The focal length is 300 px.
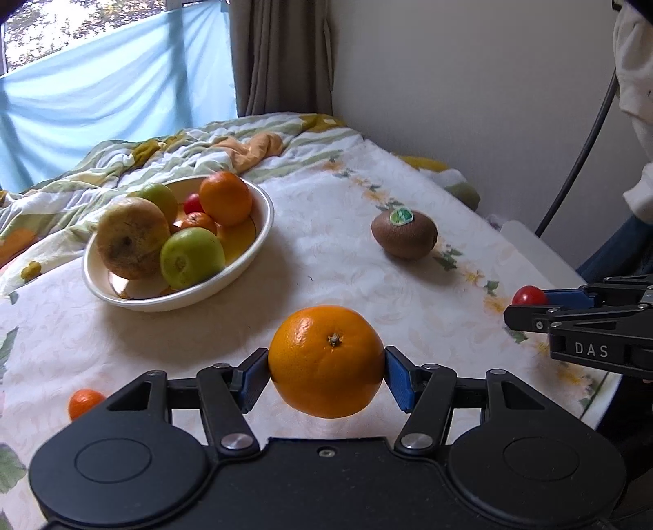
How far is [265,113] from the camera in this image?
1.214 m

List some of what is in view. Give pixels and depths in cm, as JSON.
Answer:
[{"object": "orange", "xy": [327, 361], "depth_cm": 12.2}, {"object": "kiwi", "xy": [404, 235], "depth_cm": 24.9}, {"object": "bowl", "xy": [245, 265], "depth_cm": 23.1}]

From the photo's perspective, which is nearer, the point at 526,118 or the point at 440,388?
the point at 440,388

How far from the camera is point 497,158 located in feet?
2.204

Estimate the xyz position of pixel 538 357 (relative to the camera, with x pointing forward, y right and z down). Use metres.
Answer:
(0.200, 0.173, 0.059)

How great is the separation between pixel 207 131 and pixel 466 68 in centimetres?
89.9

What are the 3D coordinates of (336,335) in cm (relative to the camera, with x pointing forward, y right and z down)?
(12.7, 0.4, 2.1)

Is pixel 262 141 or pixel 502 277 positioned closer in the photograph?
pixel 502 277

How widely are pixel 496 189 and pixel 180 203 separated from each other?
0.775 metres

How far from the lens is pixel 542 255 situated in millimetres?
246

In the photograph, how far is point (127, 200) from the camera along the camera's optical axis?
0.674ft

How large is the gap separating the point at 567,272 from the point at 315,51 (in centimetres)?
132.7

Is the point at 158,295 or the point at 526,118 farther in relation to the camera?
the point at 526,118

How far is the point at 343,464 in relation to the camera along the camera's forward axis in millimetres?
55

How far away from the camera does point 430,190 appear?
1.135ft

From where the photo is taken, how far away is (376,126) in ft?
3.418

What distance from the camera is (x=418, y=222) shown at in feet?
0.823

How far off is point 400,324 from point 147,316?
0.662 feet
